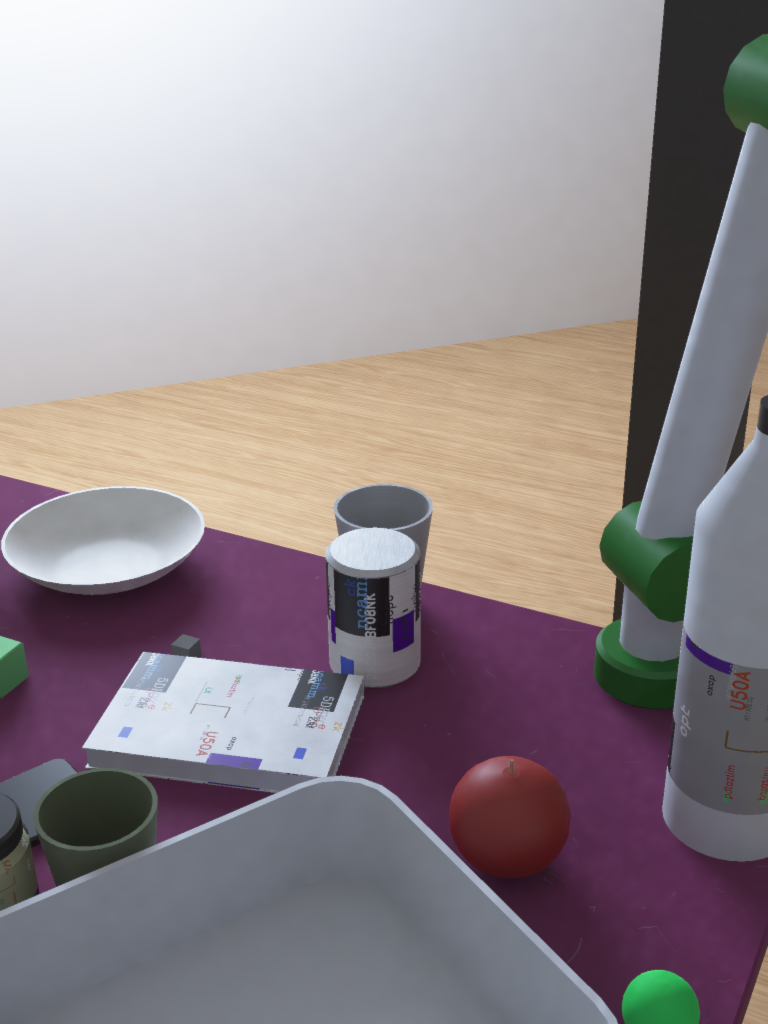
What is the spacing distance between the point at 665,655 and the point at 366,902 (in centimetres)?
31.8

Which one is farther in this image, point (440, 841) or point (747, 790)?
point (747, 790)

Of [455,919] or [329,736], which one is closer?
[455,919]

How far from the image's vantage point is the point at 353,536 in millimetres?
1038

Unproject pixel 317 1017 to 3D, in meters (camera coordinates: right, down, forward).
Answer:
(-0.038, 0.292, 0.760)

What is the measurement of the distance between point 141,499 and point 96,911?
57.2 cm

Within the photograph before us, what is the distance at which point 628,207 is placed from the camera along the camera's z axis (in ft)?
13.697

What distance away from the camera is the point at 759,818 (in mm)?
854

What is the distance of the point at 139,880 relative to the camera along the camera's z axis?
0.770 m

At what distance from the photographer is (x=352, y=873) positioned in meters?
0.856

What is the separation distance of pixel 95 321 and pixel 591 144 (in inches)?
62.88

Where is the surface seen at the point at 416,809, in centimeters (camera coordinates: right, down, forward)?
(2.3, 20.8, 92.0)

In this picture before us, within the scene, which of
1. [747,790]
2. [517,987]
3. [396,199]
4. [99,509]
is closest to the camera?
[517,987]

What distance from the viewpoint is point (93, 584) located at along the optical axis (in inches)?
44.10

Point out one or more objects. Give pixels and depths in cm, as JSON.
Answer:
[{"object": "bowl", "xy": [103, 539], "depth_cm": 125.4}, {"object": "book", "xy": [227, 723], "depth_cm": 97.7}]

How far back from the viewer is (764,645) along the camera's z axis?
31.09 inches

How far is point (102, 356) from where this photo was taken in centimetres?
381.5

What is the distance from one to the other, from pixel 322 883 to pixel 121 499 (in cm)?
53.7
